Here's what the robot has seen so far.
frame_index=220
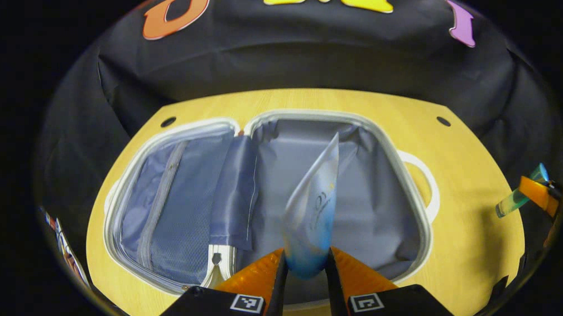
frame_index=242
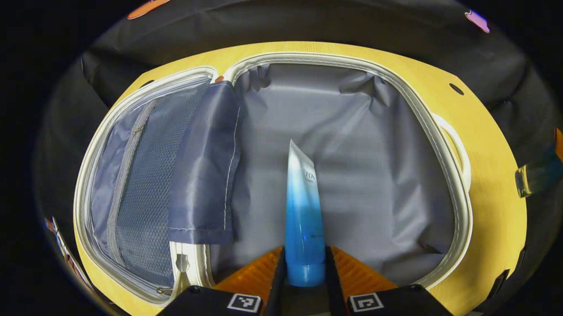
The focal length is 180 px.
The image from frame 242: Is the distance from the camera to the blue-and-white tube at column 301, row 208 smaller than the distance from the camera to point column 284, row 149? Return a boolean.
true

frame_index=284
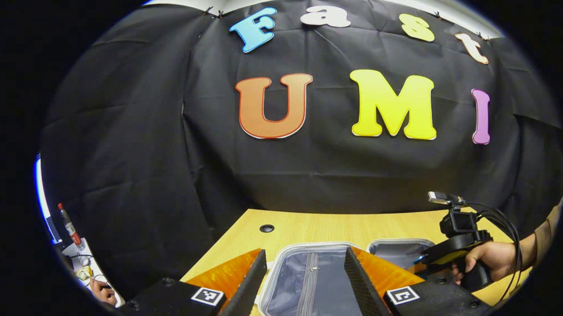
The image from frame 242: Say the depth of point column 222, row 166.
14.1 centimeters

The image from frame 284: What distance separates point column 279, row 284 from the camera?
25.2 centimeters

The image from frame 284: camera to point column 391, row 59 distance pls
47.3 centimeters

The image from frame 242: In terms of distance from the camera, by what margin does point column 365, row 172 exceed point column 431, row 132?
4.8 centimeters

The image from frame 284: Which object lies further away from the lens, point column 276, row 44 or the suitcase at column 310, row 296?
point column 276, row 44

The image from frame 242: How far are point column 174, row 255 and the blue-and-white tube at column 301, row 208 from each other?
10.8 centimeters

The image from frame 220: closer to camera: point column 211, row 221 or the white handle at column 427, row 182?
point column 211, row 221

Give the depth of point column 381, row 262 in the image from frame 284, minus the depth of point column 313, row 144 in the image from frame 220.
-19.9 centimeters

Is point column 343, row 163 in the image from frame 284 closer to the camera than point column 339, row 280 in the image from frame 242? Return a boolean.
false

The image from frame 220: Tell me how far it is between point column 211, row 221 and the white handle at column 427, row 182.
32.4 centimeters

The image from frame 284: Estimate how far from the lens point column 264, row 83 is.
61.4 centimeters

